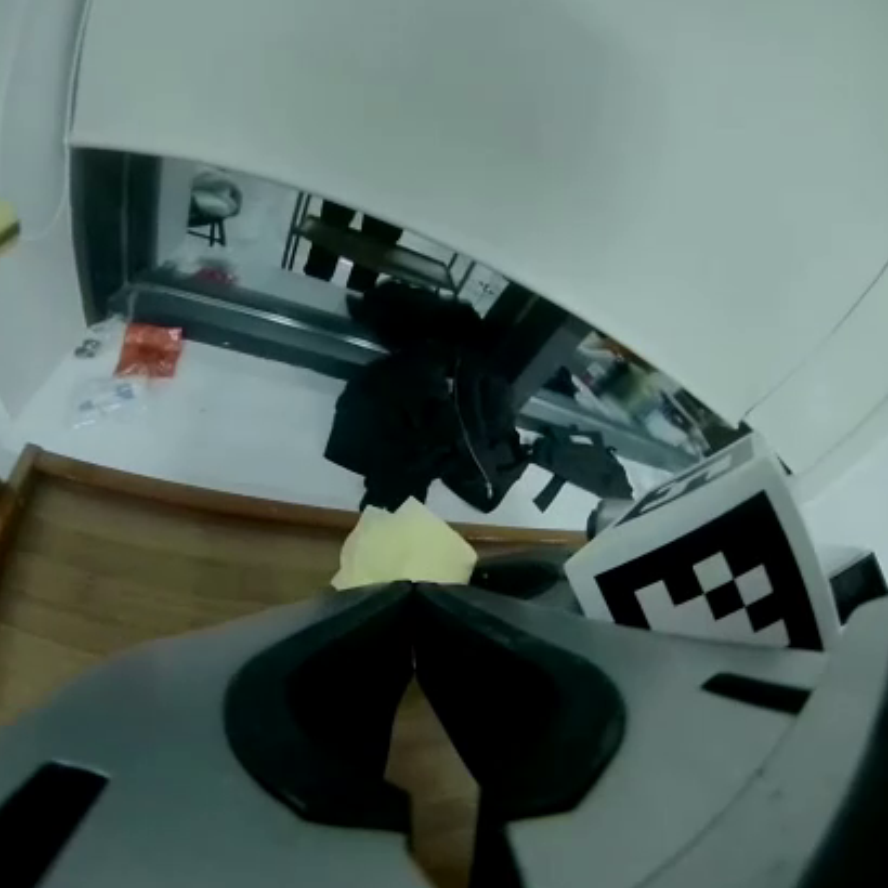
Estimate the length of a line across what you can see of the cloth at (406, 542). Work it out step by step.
True size ≈ 7.4 cm
Edges: (343, 546), (466, 539)
Apparent size = √((466 − 343)² + (546 − 539)²) = 123 px
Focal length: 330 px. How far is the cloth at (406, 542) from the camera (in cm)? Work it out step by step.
Depth = focal length × true size ÷ apparent size = 330 × 7.4 ÷ 123 = 19.9 cm
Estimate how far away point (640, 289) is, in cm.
47.4
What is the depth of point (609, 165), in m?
0.333
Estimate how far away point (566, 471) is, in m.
0.812
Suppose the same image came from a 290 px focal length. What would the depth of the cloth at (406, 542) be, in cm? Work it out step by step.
Depth = focal length × true size ÷ apparent size = 290 × 7.4 ÷ 123 = 17.4 cm
